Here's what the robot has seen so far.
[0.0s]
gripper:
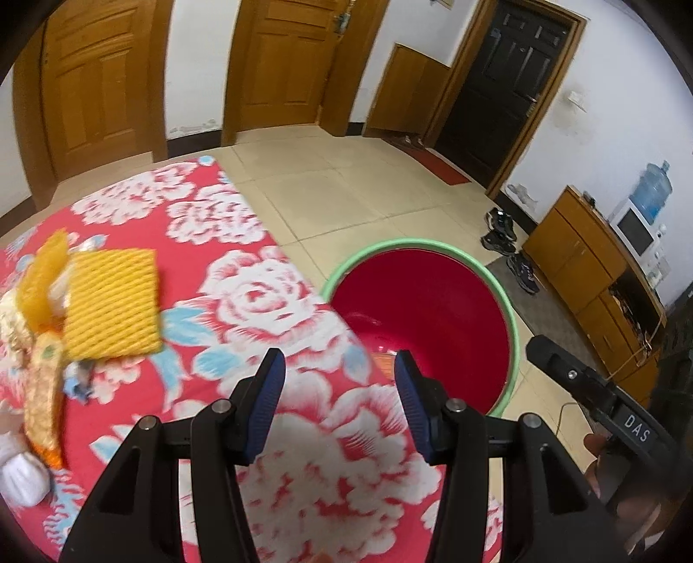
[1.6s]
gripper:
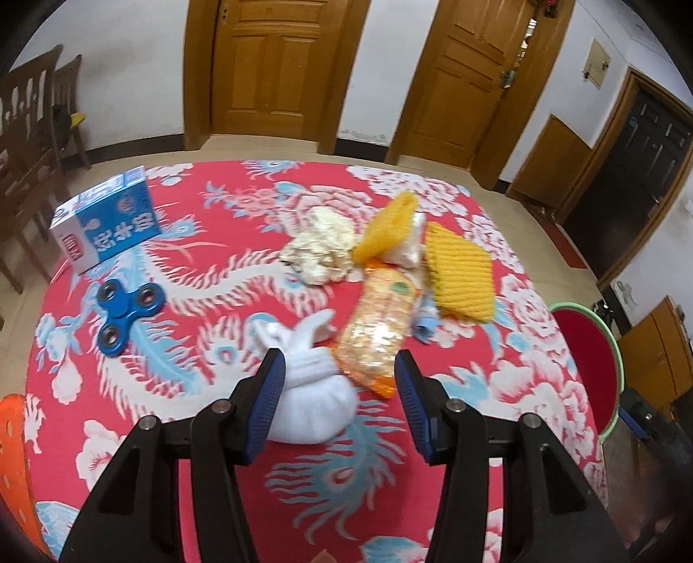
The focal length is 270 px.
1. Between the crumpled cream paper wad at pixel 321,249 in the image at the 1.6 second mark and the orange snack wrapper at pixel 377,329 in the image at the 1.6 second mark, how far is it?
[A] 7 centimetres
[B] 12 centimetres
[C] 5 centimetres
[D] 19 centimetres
A
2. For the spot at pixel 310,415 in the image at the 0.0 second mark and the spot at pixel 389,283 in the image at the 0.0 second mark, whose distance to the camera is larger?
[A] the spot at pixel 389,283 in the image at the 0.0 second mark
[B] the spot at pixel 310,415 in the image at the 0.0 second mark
A
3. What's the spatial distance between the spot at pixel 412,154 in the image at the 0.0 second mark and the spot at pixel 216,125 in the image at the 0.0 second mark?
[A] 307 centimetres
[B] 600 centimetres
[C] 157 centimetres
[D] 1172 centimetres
C
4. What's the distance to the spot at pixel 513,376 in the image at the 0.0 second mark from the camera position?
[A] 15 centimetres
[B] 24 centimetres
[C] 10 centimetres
B
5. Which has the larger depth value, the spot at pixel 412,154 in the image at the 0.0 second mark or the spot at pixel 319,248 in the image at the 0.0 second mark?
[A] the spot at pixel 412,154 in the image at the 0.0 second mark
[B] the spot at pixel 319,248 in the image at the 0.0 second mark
A
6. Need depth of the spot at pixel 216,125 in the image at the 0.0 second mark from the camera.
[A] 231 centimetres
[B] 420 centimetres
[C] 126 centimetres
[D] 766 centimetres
C
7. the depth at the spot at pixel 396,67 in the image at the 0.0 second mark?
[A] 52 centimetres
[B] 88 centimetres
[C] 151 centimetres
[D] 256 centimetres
C
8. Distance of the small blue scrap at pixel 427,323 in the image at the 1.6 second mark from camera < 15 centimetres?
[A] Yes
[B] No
B
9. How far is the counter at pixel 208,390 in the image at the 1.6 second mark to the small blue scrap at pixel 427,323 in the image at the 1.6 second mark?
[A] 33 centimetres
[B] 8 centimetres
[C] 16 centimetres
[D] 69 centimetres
C
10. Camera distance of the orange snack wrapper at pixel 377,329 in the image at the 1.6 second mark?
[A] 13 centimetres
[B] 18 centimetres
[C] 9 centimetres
B
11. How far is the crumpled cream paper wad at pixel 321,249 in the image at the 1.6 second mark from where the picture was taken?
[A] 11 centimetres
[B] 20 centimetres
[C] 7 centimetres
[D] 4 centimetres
B
